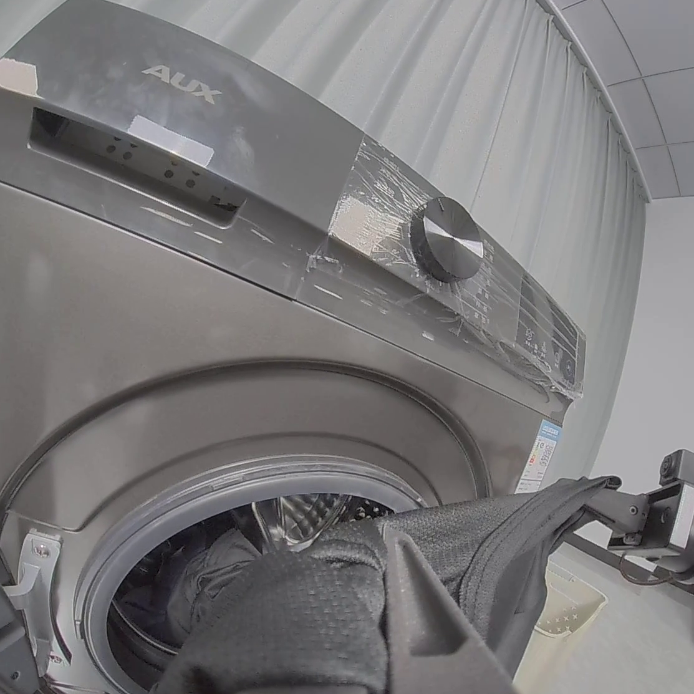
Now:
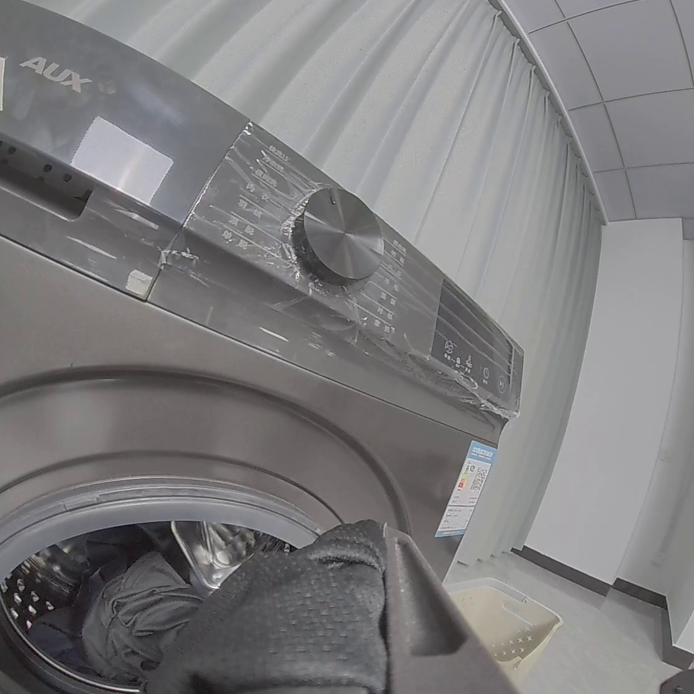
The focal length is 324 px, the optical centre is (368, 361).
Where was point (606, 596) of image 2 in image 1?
[646, 582]
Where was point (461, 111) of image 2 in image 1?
[502, 92]
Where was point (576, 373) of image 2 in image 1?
[622, 355]
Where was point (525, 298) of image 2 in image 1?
[572, 279]
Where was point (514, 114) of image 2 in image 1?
[554, 92]
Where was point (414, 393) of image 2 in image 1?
[501, 376]
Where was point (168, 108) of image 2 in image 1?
[296, 122]
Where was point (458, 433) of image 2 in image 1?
[532, 413]
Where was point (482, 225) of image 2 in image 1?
[528, 207]
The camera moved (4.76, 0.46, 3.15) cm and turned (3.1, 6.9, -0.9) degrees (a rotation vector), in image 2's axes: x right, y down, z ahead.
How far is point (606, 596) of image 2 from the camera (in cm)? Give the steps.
Match in image 1: (646, 582)
Lens distortion: too large to triangulate
Depth ≈ 149.1 cm
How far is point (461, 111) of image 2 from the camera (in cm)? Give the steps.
Match in image 1: (502, 92)
Lens distortion: too large to triangulate
Depth ≈ 106.6 cm
